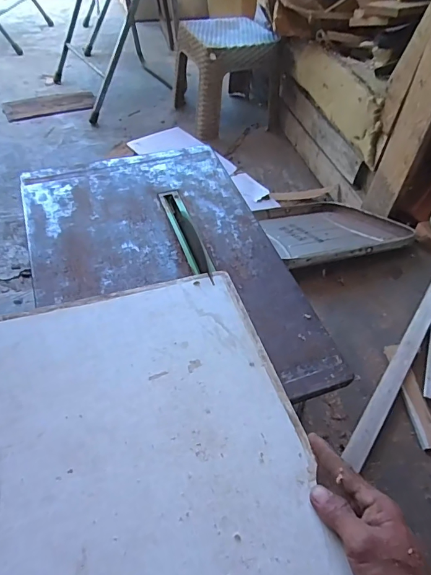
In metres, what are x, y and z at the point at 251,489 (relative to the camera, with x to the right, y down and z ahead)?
(0.033, 0.189, 0.393)

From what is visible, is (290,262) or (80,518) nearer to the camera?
(80,518)

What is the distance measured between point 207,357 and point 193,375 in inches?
1.10

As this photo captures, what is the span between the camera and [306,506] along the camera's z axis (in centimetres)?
38.5

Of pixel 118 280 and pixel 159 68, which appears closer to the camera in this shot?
pixel 118 280

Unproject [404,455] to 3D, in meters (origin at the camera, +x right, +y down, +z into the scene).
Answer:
(0.301, 0.269, 0.669)

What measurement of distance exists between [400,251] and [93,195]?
666 mm

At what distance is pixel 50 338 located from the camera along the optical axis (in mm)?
478

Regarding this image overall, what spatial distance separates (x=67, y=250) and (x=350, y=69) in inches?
35.92

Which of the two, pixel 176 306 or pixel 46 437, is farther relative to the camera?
pixel 176 306

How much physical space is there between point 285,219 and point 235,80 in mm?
796

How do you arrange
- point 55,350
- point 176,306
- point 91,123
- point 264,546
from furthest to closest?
point 91,123
point 176,306
point 55,350
point 264,546

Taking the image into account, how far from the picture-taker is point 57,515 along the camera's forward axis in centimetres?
37.3

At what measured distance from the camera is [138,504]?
0.38 metres

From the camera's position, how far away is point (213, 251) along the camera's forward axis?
59.3 centimetres

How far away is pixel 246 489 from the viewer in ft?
1.29

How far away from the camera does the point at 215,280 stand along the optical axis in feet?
1.81

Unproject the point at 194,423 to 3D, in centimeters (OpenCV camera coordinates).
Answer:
(-2.1, 14.0, 43.2)

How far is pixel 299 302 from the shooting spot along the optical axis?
54.7 cm

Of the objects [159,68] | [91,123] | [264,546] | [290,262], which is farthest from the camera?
[159,68]

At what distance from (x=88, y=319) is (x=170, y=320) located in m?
0.10

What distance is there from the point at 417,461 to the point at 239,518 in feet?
1.38

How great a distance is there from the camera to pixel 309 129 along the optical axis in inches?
52.16
